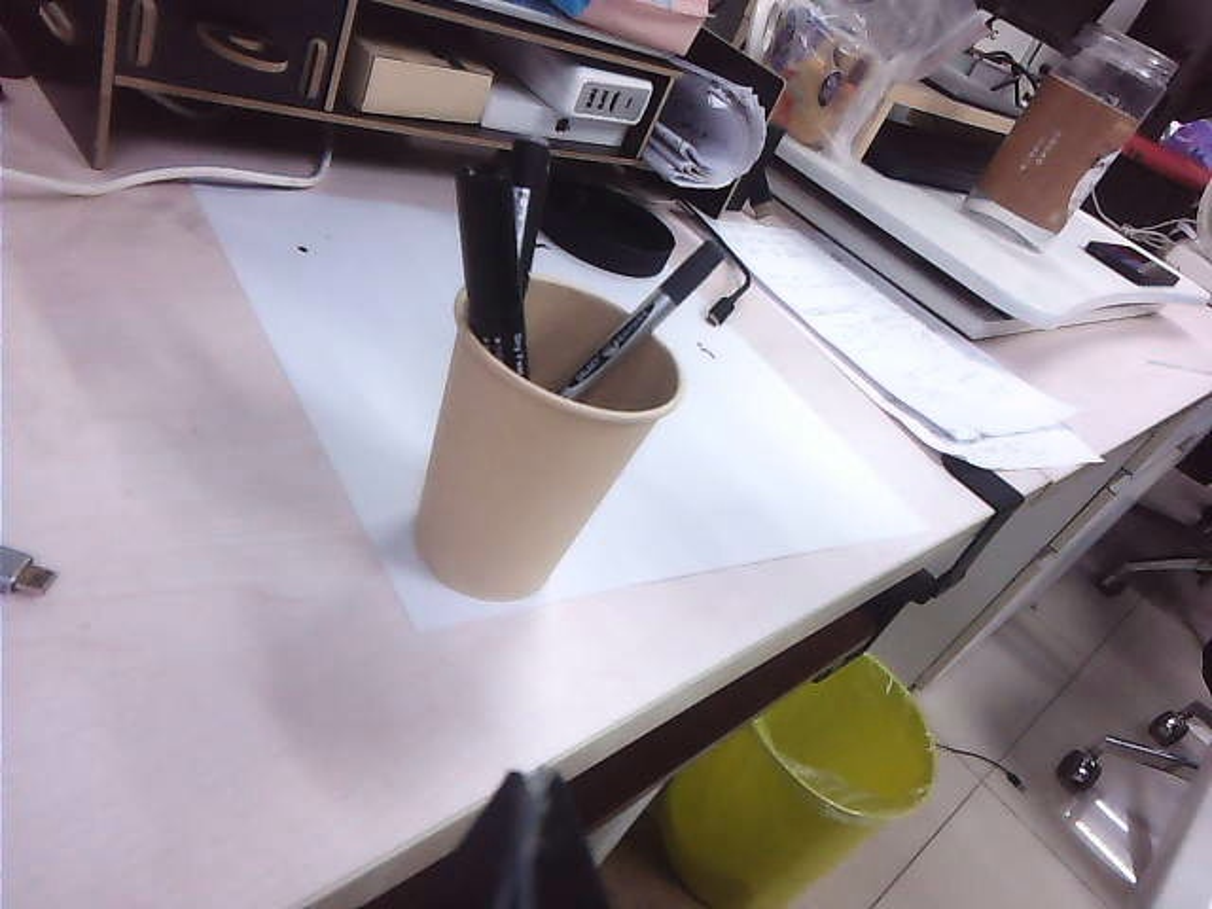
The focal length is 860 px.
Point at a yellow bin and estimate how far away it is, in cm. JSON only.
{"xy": [733, 837], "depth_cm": 88.8}
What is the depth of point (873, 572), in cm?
40.8
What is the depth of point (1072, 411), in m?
0.702
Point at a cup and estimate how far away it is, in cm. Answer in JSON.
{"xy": [523, 459], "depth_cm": 24.7}
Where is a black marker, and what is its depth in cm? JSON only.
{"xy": [485, 194], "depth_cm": 22.4}
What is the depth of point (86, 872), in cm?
18.9
